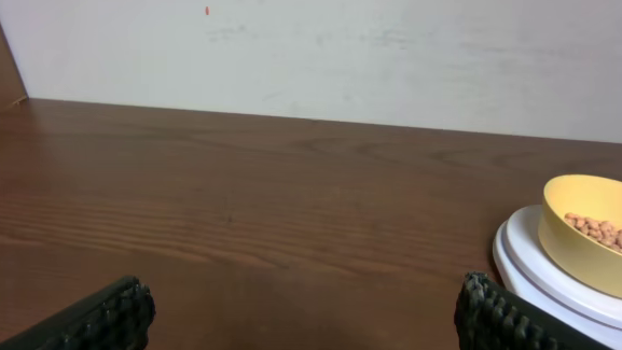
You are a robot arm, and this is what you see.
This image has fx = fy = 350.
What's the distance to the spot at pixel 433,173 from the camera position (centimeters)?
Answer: About 48.3 centimeters
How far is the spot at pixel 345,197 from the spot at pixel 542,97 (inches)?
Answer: About 16.1 inches
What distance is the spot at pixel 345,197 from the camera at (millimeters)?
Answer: About 424 millimeters
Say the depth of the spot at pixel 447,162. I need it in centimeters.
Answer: About 51.3 centimeters
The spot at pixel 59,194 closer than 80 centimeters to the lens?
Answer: Yes
